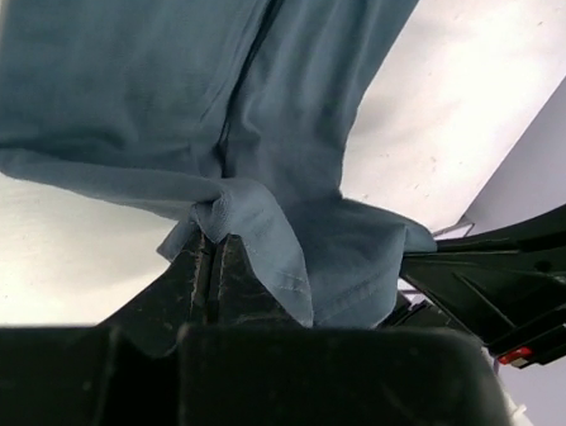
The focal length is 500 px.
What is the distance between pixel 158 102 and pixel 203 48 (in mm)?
33

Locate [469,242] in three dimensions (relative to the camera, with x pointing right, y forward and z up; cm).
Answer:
(11.0, 30.7, -1.7)

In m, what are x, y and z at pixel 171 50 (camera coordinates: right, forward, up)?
(-0.050, 0.218, 0.074)

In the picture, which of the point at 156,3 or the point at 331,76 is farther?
the point at 331,76

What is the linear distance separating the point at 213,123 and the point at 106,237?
0.305 ft

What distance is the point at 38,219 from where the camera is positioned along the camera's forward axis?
9.52 inches

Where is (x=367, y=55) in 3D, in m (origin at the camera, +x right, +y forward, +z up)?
(0.052, 0.310, 0.098)

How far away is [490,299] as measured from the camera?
1.021 feet

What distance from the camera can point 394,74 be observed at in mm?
377

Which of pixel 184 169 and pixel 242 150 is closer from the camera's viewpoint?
pixel 184 169

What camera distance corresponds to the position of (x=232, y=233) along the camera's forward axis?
14.1 cm

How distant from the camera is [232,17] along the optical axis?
226mm

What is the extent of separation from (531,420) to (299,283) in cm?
76.1

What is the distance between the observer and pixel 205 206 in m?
0.153

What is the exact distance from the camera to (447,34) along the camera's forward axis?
1.279 feet

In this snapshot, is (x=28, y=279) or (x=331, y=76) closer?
(x=28, y=279)

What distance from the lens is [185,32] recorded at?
0.217 meters

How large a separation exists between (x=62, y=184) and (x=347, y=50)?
180 mm

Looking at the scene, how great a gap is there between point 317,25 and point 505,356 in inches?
8.81

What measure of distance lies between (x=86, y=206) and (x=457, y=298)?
0.226 metres

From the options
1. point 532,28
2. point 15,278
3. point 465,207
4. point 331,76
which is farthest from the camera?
point 465,207

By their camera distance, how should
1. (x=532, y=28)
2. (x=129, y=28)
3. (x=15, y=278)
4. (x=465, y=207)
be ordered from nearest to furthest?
1. (x=129, y=28)
2. (x=15, y=278)
3. (x=532, y=28)
4. (x=465, y=207)

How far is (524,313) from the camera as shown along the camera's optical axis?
0.306 m
